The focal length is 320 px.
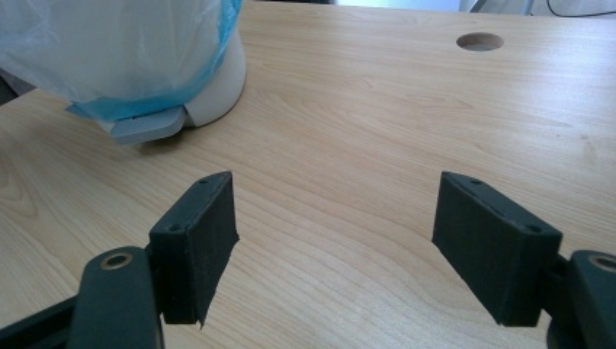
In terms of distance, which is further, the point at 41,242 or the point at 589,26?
the point at 589,26

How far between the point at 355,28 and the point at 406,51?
4.25 inches

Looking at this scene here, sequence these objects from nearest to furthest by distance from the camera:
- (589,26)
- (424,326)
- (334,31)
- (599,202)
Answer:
(424,326)
(599,202)
(589,26)
(334,31)

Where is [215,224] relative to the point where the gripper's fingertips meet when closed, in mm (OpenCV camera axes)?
(-33, 7, -29)

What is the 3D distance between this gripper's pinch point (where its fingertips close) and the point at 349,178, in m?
0.135

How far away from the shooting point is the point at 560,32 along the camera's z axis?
1.139 feet

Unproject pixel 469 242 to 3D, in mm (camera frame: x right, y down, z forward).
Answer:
(45, 19, 86)

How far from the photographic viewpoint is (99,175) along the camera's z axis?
29.9 cm

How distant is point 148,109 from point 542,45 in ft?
1.346

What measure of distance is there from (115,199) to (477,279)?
0.282m

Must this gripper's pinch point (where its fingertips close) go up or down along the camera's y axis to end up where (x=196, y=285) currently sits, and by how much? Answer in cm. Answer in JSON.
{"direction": "down", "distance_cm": 1.8}

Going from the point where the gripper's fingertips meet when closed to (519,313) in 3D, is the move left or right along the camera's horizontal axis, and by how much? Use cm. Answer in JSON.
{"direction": "right", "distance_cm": 4.0}

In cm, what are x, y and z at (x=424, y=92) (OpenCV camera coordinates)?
(11.5, -8.0, 31.0)

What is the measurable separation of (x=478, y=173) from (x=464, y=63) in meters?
0.164

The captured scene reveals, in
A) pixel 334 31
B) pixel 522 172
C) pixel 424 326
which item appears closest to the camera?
pixel 424 326

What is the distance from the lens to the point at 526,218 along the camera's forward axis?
0.238 ft

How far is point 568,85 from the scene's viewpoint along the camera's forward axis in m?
0.282

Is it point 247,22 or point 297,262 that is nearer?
point 297,262

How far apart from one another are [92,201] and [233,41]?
0.667 ft

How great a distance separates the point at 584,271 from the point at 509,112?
9.86 inches

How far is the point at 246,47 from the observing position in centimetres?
46.1

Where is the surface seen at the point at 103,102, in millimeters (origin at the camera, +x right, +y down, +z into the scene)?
(-187, -66, 287)

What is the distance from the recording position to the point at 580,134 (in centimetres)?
23.9

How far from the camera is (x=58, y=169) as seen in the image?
0.318m

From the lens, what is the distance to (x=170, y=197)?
26.2cm

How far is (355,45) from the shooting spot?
1.338 ft
